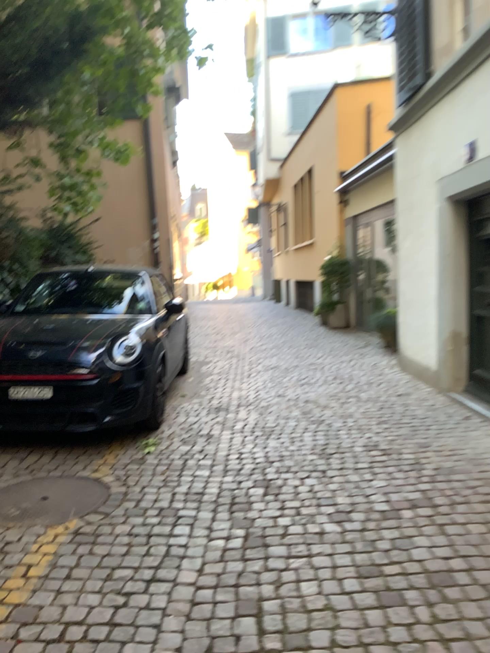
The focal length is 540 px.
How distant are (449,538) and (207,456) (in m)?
1.79

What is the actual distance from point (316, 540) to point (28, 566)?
132cm

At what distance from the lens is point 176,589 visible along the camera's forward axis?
227 cm

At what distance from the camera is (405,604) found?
2074 mm

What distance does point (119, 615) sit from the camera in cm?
211

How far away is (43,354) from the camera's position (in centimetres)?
421

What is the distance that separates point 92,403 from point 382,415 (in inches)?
93.2

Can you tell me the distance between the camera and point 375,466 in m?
3.45

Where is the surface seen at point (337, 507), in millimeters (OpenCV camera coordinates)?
(501, 1015, 2914)

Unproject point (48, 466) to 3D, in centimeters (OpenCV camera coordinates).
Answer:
(-131, 99, 363)

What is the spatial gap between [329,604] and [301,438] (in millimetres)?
2009

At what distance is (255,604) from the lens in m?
2.14

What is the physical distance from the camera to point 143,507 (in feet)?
9.86

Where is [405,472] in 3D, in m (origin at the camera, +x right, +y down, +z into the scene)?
(1.00, 0.94, 3.33)

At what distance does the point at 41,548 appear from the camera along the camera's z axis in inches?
101

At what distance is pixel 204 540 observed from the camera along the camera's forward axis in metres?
2.64
